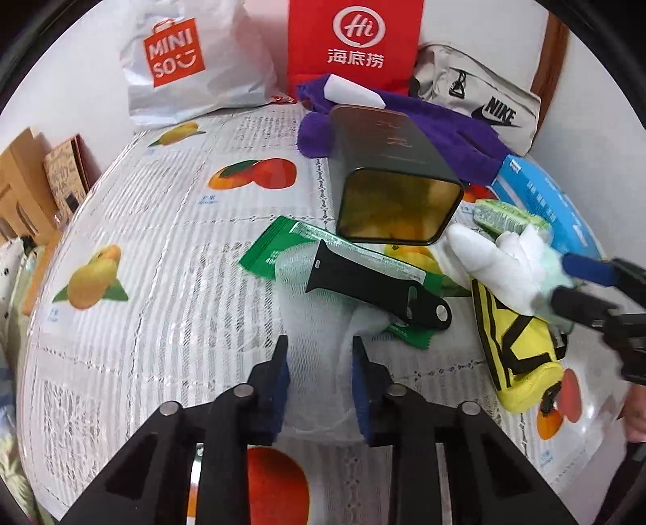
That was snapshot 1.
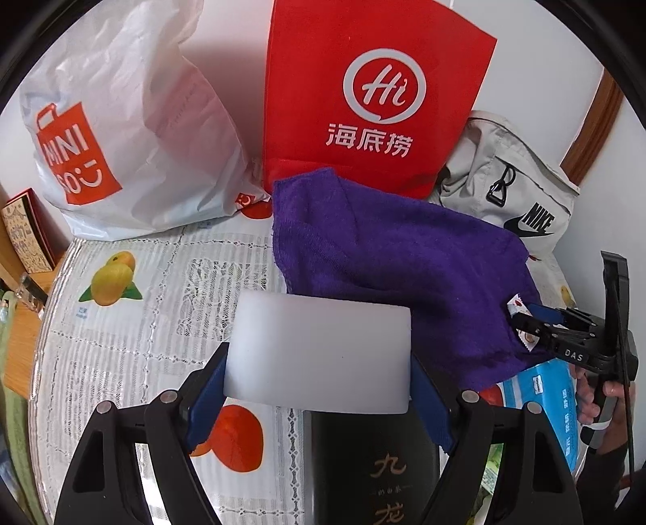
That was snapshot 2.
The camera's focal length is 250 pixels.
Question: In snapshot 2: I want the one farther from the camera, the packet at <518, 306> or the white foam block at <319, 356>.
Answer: That's the packet.

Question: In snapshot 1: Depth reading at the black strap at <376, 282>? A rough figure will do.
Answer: It's roughly 14 cm from the lens.

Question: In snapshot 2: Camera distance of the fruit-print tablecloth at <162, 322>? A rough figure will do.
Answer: About 18 cm.

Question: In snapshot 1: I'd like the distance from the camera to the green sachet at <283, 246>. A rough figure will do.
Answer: Approximately 16 cm.

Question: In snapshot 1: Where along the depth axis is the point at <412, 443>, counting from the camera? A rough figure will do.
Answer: 5 cm.

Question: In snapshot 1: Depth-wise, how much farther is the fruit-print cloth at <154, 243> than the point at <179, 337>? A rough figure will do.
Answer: The fruit-print cloth at <154, 243> is 4 cm farther back.

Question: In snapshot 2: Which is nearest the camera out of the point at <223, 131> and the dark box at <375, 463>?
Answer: That's the dark box at <375, 463>.

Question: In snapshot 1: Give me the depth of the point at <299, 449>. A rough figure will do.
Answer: That's 10 cm.

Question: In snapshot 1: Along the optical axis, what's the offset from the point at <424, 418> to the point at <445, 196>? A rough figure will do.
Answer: Looks like 8 cm.

